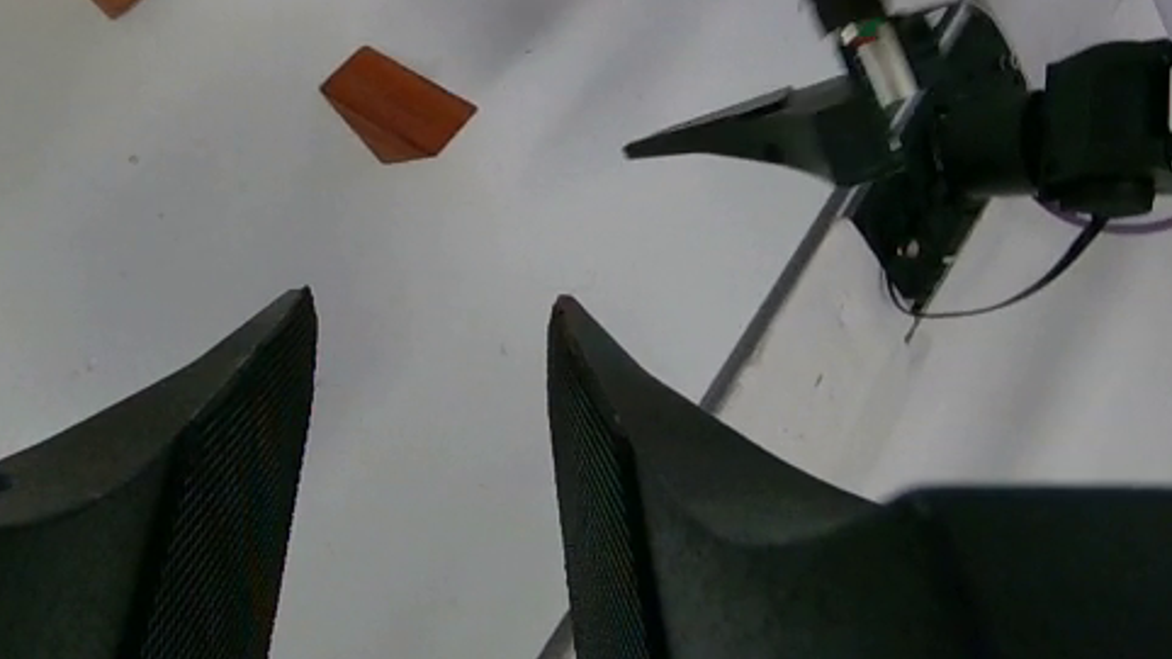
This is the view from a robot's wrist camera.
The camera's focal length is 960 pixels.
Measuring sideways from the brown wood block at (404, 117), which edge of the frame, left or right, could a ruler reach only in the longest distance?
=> right
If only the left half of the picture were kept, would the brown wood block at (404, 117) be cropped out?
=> no
